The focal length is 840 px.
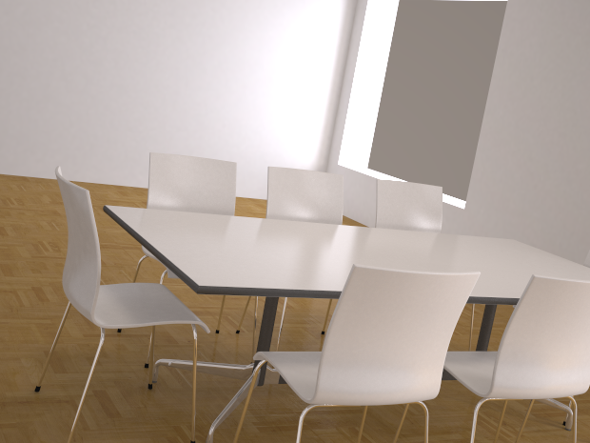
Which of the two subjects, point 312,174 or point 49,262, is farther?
point 49,262

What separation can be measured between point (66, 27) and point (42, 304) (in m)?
4.34

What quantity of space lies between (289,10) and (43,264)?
4825 mm

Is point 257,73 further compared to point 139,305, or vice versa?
point 257,73

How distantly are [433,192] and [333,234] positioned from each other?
1254 mm

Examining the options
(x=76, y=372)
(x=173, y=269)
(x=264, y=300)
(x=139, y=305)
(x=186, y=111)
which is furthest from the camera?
(x=186, y=111)

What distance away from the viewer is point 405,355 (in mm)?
2674

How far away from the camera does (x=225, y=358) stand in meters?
4.20

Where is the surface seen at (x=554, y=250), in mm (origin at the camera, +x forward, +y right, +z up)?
(6562, 2025, -222)

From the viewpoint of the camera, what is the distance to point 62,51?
26.8ft

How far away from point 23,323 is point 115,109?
182 inches

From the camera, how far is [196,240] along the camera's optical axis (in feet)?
11.0

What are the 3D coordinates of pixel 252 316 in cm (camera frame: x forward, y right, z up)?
(499, -25, -56)

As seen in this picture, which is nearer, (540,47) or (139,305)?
(139,305)

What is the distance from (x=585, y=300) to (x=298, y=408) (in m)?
1.41

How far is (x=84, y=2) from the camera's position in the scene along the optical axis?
26.7 feet

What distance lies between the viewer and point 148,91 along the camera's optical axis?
862cm

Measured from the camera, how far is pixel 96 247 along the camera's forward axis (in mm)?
2888

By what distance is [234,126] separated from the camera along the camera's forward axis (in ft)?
30.0

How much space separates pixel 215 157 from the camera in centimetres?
912

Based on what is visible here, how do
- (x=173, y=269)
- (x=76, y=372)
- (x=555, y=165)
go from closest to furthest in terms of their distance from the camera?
(x=173, y=269) → (x=76, y=372) → (x=555, y=165)

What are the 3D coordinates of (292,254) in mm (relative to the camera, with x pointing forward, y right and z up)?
(3407, -9, -134)

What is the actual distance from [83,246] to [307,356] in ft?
2.88
